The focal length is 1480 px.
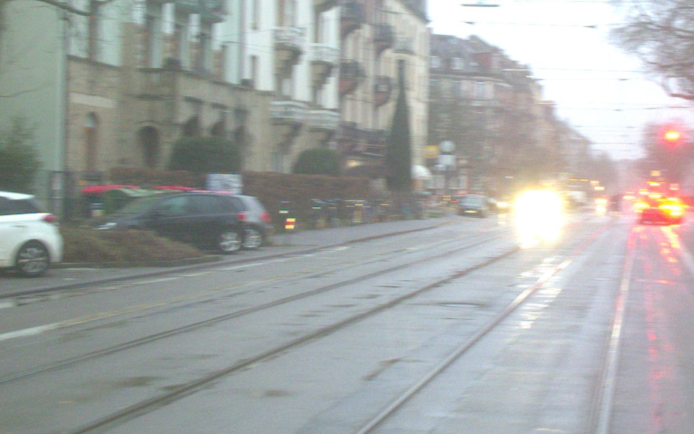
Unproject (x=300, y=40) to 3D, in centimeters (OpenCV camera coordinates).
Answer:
(-218, -822, 6923)

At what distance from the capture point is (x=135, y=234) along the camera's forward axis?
2896 cm

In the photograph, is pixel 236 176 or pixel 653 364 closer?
pixel 653 364

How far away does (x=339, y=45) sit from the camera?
7706 cm

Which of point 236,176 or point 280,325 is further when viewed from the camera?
point 236,176

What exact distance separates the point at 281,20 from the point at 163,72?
63.6 feet

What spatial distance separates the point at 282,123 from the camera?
69279 millimetres

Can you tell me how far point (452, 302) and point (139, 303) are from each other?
4309mm

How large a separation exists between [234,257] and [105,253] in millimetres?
4446

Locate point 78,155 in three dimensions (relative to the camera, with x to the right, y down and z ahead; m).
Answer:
(-8.24, -1.86, 45.50)

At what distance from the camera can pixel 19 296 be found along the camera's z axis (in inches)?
802

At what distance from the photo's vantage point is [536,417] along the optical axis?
10.2 m

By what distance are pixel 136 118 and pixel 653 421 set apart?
136ft

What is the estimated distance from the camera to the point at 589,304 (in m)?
20.9

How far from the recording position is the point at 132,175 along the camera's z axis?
45.3 meters

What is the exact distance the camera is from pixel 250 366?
12.6m

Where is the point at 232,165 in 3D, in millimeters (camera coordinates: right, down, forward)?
(-3520, -1589, 45753)

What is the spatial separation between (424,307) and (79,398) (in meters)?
9.44

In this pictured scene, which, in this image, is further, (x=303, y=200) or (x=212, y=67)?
(x=212, y=67)

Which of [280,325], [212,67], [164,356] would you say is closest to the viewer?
[164,356]

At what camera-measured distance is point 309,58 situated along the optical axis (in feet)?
235

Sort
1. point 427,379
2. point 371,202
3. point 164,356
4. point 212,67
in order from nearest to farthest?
1. point 427,379
2. point 164,356
3. point 212,67
4. point 371,202

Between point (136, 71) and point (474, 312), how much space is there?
33.1 metres
